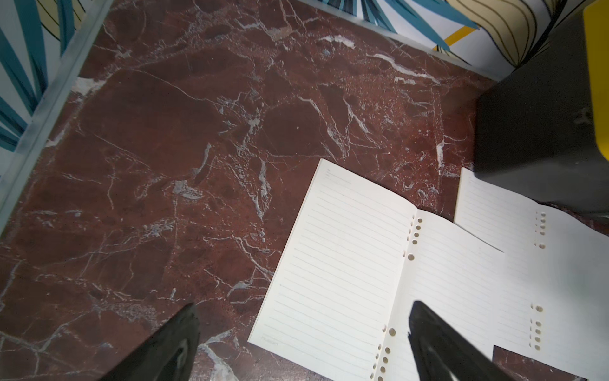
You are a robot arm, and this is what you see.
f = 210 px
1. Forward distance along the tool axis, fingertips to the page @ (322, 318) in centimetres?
9.2 centimeters
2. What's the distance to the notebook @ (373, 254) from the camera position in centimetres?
26.9 centimeters
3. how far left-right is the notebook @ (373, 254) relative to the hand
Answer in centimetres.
8.8 centimeters right
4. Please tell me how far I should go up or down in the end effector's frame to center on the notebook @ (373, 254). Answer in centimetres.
10.2 centimeters down
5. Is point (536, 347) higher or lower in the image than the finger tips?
lower
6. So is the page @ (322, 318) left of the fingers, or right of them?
right
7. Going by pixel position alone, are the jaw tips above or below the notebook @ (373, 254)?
below
